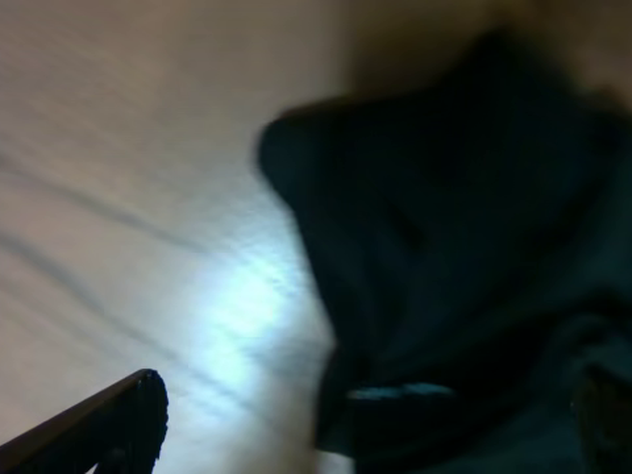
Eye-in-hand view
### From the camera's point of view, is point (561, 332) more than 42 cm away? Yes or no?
no

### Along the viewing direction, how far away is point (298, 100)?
21.6 cm

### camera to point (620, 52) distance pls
19.2 cm

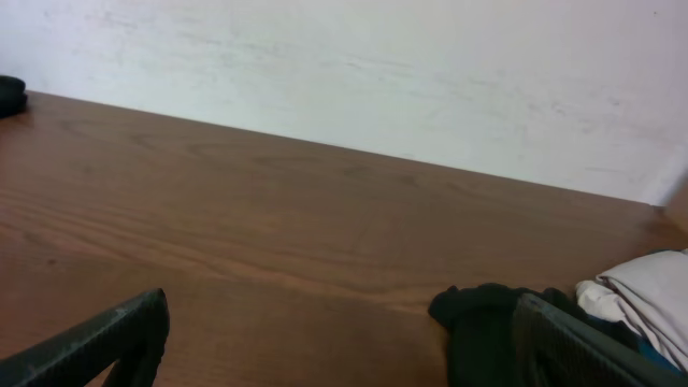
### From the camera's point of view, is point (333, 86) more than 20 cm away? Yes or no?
yes

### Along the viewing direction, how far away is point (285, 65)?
56.1 cm

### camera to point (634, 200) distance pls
62.6 cm

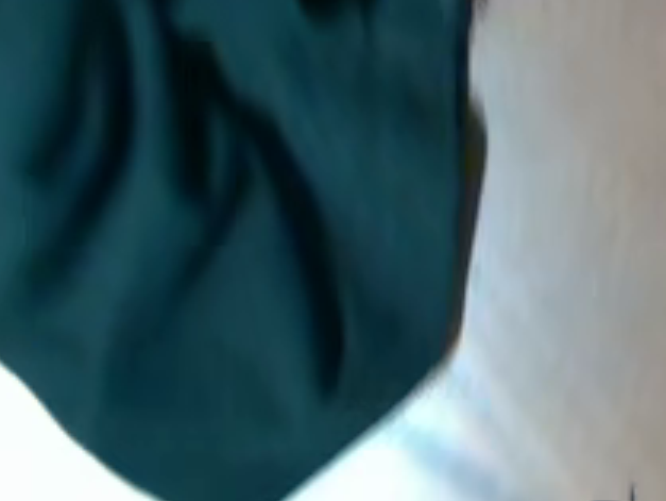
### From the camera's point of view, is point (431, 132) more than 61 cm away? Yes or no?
no

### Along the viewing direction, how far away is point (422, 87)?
25.3 cm

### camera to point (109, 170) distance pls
26.3 cm

